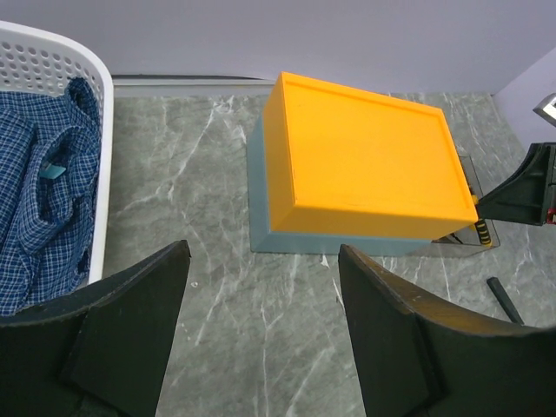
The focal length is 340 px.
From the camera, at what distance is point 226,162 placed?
1.560 ft

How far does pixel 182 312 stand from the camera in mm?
378

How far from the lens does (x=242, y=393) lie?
14.40 inches

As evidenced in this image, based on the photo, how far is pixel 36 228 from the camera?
29.7 centimetres

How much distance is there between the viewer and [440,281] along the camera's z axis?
52.1 cm

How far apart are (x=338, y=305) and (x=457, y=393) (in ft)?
1.323

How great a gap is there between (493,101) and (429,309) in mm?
908

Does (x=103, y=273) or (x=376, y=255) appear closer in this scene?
(x=103, y=273)

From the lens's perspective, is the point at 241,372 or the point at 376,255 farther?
the point at 376,255

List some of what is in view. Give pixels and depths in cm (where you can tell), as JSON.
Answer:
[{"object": "basket", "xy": [98, 82], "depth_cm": 37.1}, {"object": "blue checked cloth", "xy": [43, 200]}]

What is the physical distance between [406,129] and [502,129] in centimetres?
50.9

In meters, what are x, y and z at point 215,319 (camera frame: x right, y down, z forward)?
(-0.070, 0.124, 0.388)

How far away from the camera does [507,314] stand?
54.0 cm

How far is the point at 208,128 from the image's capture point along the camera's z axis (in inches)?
19.25

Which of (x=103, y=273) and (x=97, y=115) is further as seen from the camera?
(x=97, y=115)

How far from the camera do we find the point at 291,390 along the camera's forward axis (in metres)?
0.384

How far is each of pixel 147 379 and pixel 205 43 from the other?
19.15 inches

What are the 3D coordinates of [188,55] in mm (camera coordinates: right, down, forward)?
(-131, -229, 498)
